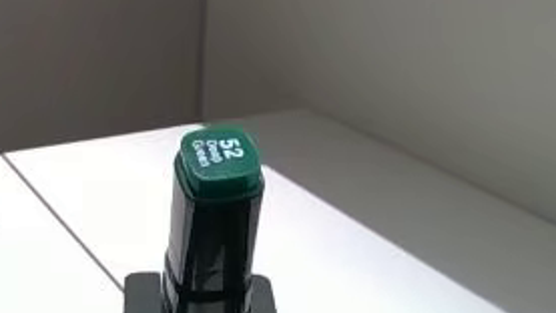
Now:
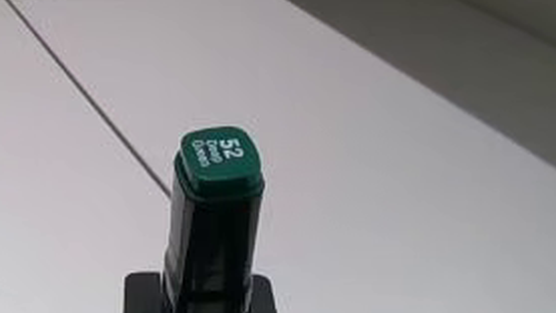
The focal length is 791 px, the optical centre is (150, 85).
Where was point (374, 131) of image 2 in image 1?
[320, 264]
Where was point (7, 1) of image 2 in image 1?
[6, 162]
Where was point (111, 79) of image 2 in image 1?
[99, 226]
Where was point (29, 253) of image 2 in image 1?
out of view
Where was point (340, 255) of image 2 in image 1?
out of view
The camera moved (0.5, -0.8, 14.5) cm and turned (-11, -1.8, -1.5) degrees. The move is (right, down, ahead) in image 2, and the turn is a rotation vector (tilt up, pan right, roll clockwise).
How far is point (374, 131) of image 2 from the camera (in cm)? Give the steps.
Match in image 1: (320, 264)
Lens distortion: small
Corrected for the turn = (320, 264) rotated by (11, 1.8, 1.5) degrees = (339, 114)
Disparity in x = 339 - 374 = -35 px
Pixels from centre = 339 - 150 = 189 px
Depth = (focal length * move right - pixels from centre * move ahead) / disparity = (791 * 0.5 - 189 * 14.5) / (-35) = (395.5 - 2740.5) / (-35) = -2345 / (-35) = 67.0 cm
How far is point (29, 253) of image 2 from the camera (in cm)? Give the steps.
Match in image 1: out of view, so can't triangulate
Depth ≈ 51.5 cm
